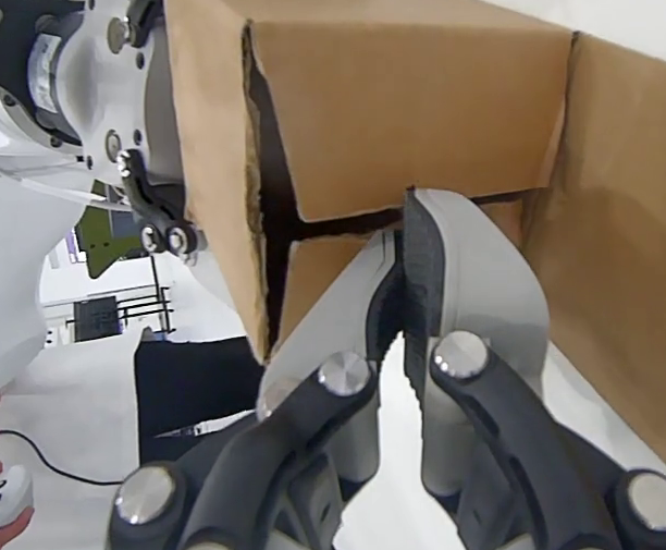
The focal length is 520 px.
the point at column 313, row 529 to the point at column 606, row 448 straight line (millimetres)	89
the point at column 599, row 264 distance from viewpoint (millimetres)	117
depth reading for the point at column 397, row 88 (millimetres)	106
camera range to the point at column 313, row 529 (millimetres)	81
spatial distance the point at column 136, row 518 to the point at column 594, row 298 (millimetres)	105
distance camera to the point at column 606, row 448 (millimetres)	129
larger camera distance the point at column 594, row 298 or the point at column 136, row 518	point at column 594, row 298
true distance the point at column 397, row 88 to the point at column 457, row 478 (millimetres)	77
